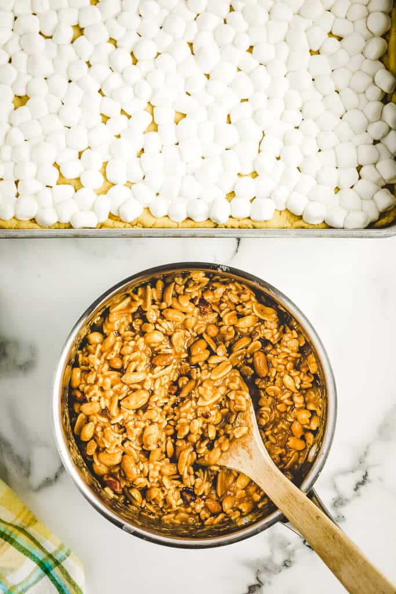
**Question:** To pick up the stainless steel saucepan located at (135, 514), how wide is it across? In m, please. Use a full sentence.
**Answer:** The stainless steel saucepan located at (135, 514) has a width of 0.180 m.

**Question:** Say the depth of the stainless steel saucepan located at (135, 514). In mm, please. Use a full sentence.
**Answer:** The stainless steel saucepan located at (135, 514) appears at a camera distance of 497 mm.

